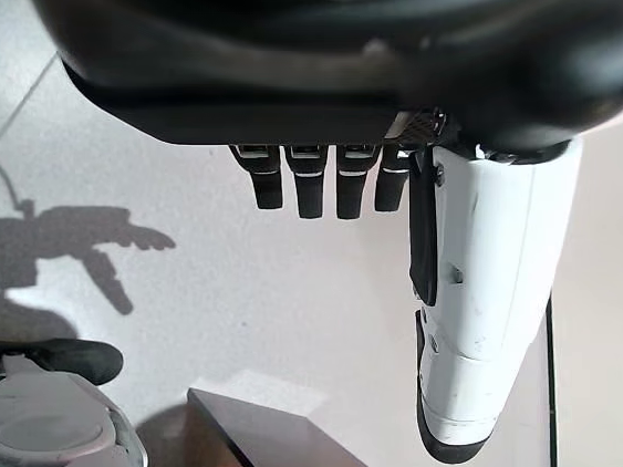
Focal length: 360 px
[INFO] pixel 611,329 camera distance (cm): 121.1
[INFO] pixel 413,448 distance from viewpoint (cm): 91.1
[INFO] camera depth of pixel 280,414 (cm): 67.4
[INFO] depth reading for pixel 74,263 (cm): 54.7
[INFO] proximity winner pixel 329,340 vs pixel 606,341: pixel 329,340
